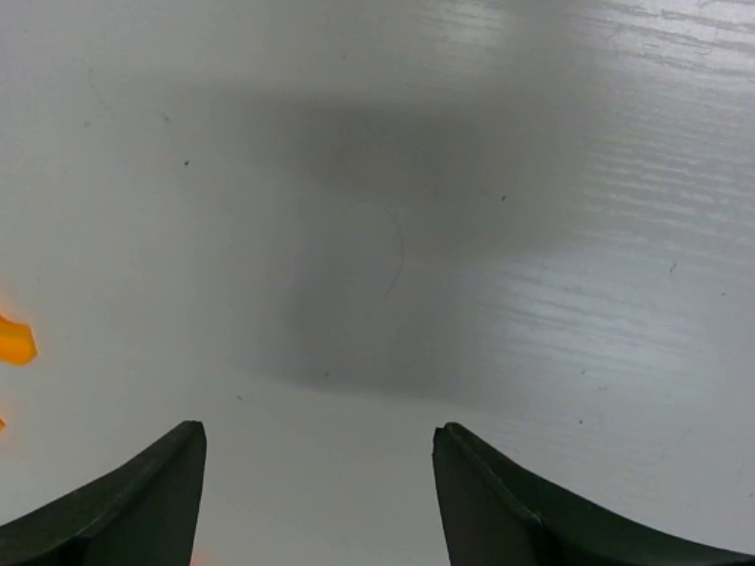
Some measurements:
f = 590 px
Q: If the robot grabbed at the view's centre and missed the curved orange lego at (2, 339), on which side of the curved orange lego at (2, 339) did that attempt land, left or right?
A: Right.
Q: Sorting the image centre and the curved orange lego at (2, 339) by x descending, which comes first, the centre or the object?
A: The centre.
